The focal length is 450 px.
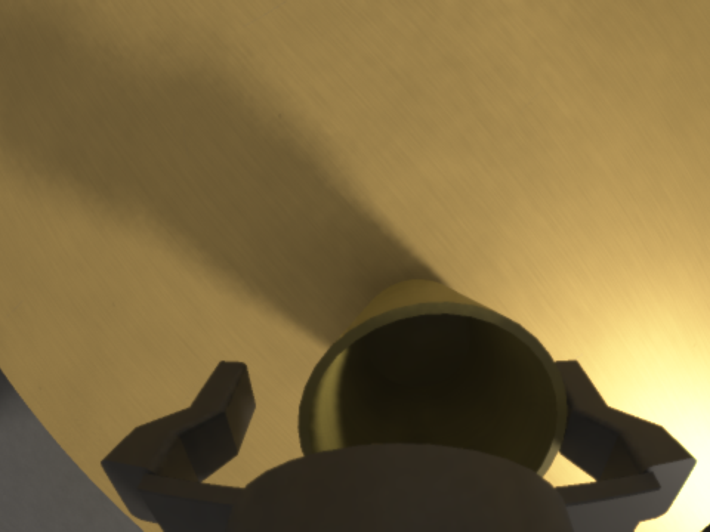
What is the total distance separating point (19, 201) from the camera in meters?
0.204

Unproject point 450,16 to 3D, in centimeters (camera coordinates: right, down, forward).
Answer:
(4.0, -11.0, 17.3)

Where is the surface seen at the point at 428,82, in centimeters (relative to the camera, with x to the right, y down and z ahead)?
(3.0, -7.9, 17.9)

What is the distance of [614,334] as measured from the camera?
19.0cm

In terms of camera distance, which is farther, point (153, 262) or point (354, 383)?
point (153, 262)

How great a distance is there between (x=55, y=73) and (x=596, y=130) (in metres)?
0.278

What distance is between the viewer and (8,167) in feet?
0.661

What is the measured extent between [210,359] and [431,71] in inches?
6.60

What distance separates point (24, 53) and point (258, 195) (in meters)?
0.176

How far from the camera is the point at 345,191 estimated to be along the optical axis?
7.46 inches

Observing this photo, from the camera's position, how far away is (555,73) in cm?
17.3

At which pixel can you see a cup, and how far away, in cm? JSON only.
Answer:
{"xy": [435, 380], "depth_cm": 19.6}

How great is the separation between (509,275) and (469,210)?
0.034 metres

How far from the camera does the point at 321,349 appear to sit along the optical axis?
0.202 meters

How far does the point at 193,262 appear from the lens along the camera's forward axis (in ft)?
0.657

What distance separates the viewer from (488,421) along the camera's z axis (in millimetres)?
151
